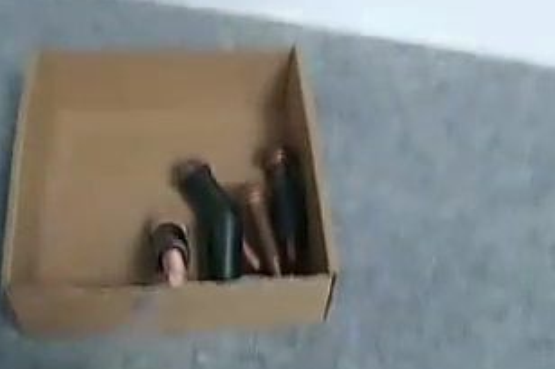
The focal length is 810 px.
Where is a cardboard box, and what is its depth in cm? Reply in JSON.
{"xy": [92, 134], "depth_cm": 46.4}
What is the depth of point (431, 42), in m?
0.526
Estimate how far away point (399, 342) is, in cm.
40.2
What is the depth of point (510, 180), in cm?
46.2
